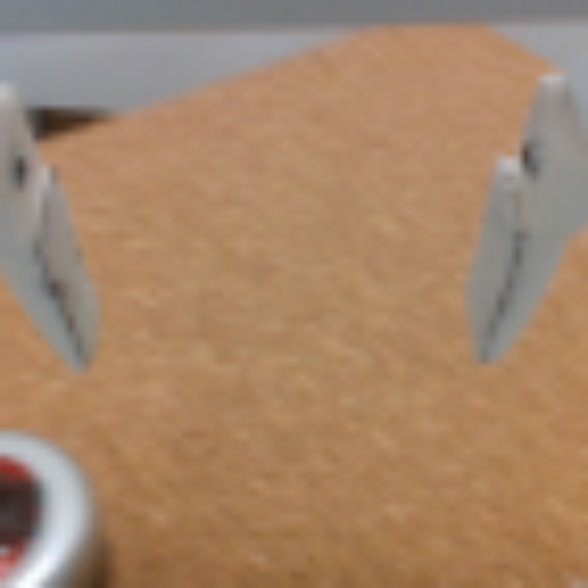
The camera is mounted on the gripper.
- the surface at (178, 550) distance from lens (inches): 11.2
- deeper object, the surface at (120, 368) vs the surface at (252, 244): surface at (252, 244)
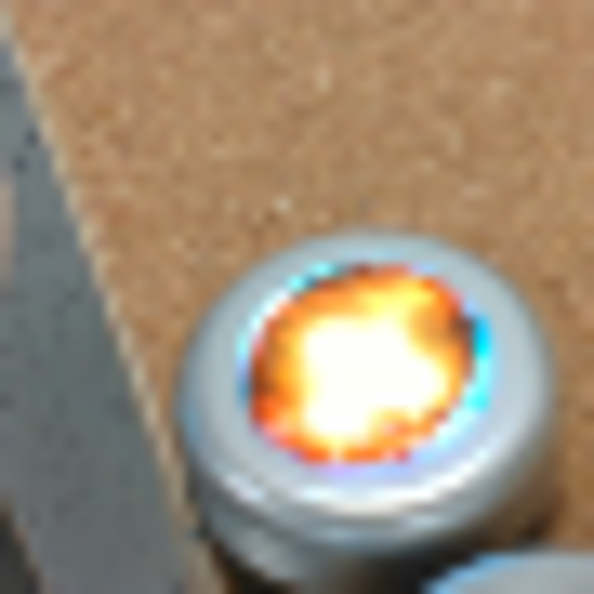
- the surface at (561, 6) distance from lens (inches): 14.0
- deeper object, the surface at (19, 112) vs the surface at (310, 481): surface at (19, 112)
